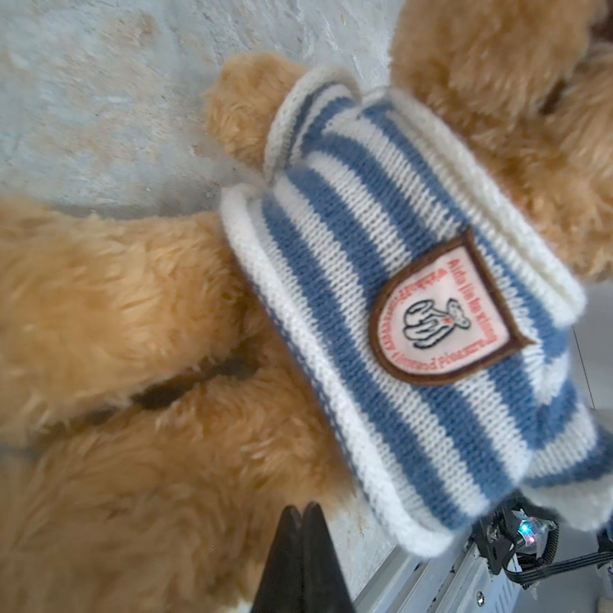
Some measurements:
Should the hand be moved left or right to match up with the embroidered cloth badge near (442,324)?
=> right
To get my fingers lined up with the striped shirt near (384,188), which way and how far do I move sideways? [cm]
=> 2.4 right
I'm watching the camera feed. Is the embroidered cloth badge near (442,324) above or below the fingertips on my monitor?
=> Above.
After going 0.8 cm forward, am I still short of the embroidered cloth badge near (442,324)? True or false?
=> True.
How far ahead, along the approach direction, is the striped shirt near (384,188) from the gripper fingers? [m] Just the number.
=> 0.038
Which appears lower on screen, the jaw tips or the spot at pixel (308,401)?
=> The jaw tips.
